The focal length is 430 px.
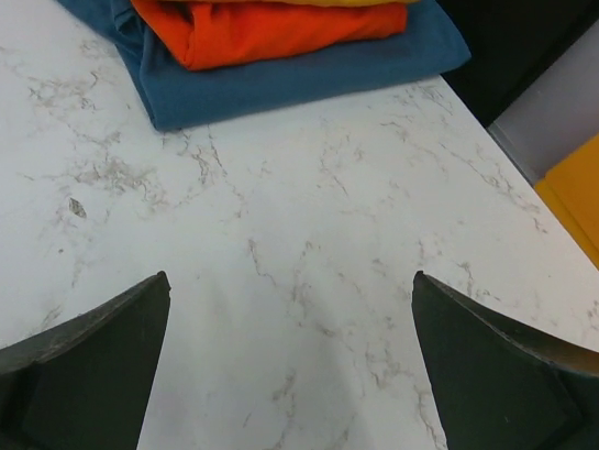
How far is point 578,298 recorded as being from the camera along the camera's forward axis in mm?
258

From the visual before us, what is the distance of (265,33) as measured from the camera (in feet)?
0.815

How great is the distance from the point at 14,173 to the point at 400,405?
0.227 meters

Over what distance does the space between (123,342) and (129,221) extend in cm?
12.4

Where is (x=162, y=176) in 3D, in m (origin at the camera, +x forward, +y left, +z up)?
(0.239, 0.077, 0.027)

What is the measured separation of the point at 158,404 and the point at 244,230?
0.310ft

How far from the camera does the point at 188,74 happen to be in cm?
24.2

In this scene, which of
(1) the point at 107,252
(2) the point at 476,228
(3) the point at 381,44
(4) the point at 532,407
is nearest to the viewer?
(4) the point at 532,407

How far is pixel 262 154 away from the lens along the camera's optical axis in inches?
10.30

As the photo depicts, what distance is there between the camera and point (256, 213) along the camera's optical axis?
0.785ft

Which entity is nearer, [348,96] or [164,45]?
[164,45]

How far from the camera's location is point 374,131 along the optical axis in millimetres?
292

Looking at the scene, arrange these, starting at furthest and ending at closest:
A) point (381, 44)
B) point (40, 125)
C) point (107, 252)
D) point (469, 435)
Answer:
point (381, 44) > point (40, 125) > point (107, 252) > point (469, 435)

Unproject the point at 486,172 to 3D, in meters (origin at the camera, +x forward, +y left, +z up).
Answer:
(0.295, -0.128, 0.036)

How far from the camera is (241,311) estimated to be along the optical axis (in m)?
0.210

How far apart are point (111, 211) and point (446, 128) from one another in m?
0.230

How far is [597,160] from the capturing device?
28.2 cm

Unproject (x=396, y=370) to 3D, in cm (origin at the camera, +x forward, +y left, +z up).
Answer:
(21.1, -4.8, -7.1)

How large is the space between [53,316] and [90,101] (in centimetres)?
13.2

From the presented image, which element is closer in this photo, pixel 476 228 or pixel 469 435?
pixel 469 435

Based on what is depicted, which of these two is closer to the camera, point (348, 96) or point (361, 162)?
point (361, 162)

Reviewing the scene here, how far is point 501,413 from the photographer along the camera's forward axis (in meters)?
0.088

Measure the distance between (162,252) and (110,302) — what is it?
10.1 centimetres
